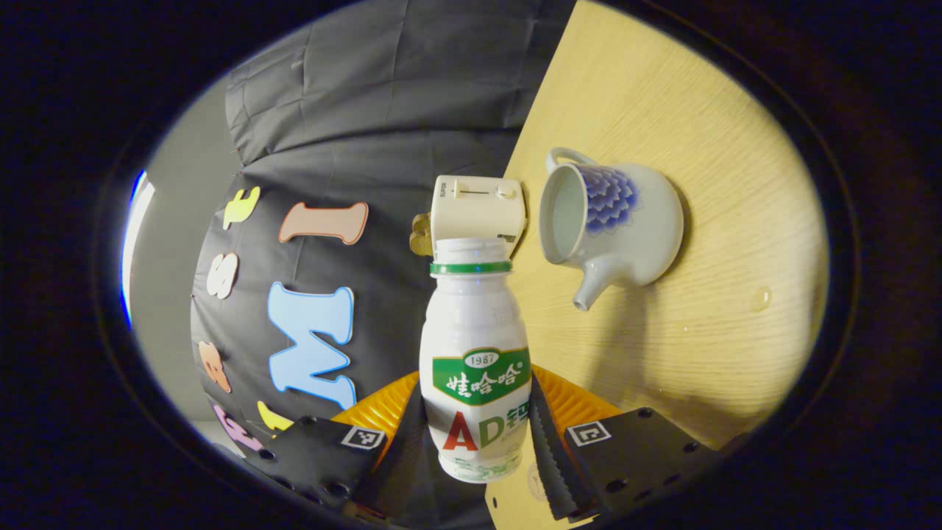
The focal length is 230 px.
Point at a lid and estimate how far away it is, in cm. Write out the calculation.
Location: (466, 255)
Opposite edges: (436, 256), (504, 255)
Size in pixels = sqrt((504 - 436)^2 + (256 - 255)^2) = 68 px
True size: about 3.0 cm
Depth = focal length * true size / size in pixels = 230 * 3.0 / 68 = 10.1 cm
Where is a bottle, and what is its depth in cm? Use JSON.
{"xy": [472, 352], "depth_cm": 8.9}
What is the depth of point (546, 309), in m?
0.331
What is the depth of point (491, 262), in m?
0.098
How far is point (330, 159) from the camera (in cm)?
66.8
